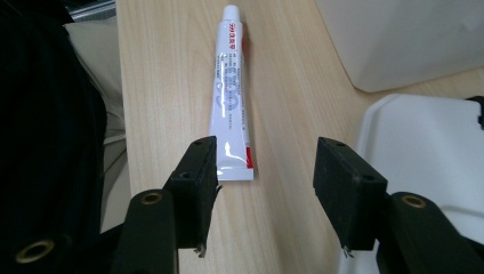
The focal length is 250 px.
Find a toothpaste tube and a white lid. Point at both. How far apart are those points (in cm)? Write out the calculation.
Toothpaste tube: pixel (231, 90), depth ≈ 17.2 cm
White lid: pixel (427, 148), depth ≈ 13.5 cm
Offset across the image ≈ 11.5 cm
Depth offset = 17.2 − 13.5 = 3.7 cm
Straight-line distance = √(offset across the image² + depth offset²) = √(11.5² + 3.7²) = 12.1 cm
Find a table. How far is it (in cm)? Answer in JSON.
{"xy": [285, 86], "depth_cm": 18.8}
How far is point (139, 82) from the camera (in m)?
0.207
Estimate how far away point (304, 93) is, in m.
0.184
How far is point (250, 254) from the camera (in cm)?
15.6
